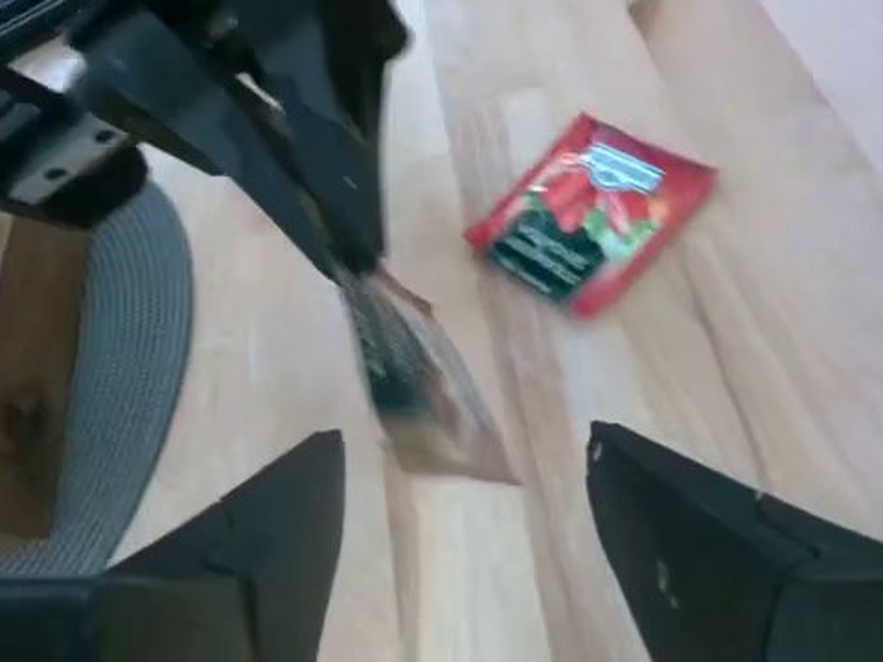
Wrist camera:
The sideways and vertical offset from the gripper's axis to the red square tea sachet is 6 cm to the right and 2 cm up.
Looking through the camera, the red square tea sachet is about 23 cm away.
